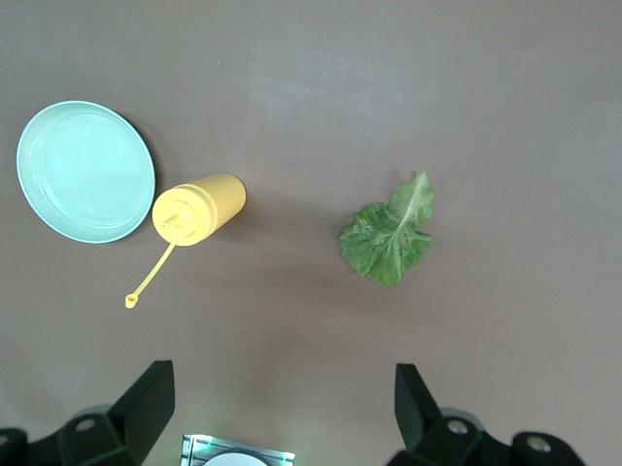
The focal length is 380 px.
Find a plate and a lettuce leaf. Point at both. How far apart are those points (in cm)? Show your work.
Plate: at (85, 164), depth ≈ 54.2 cm
Lettuce leaf: at (383, 243), depth ≈ 53.4 cm
Gap in the image plane ≈ 44.6 cm
Depth gap = 54.2 − 53.4 = 0.8 cm
Straight-line distance = √(gap in the image plane² + depth gap²) = √(44.6² + 0.8²) = 44.6 cm
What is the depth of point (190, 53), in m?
0.501
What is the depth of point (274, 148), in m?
0.525
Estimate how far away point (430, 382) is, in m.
0.601
